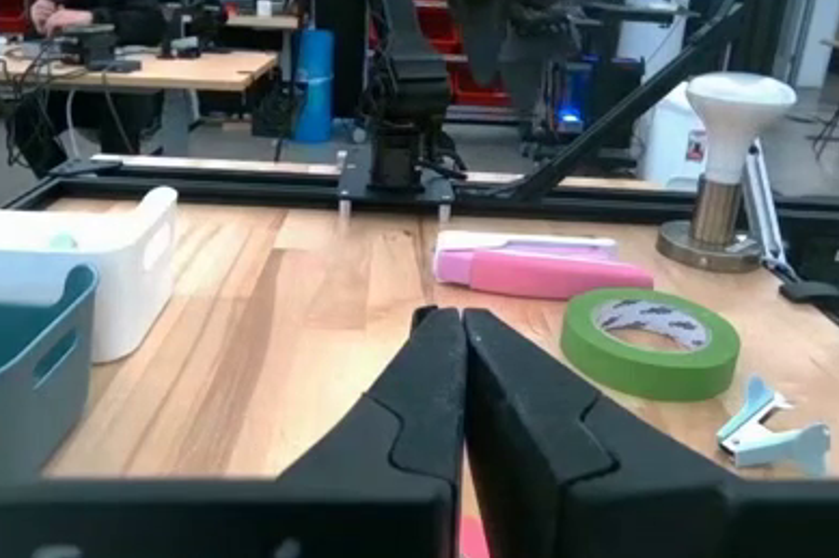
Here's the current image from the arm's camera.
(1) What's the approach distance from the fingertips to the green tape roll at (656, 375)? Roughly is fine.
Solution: Roughly 289 millimeters ahead of the tips.
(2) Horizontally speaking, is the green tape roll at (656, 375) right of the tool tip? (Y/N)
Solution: Y
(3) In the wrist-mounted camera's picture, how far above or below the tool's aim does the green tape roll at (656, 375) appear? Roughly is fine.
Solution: 187 millimeters down in the tool frame.
